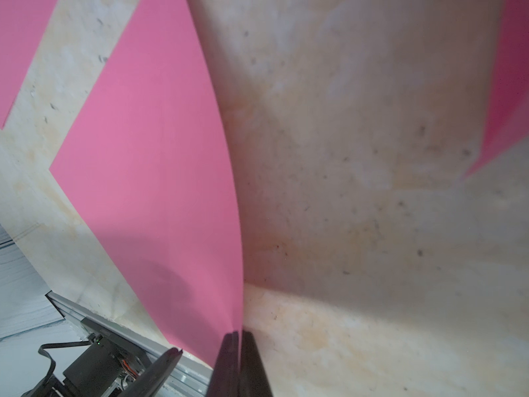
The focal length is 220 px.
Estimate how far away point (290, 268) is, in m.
0.095
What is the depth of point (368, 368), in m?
0.100
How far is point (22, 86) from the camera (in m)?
0.137
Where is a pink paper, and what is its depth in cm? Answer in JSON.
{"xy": [142, 167], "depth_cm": 11.0}
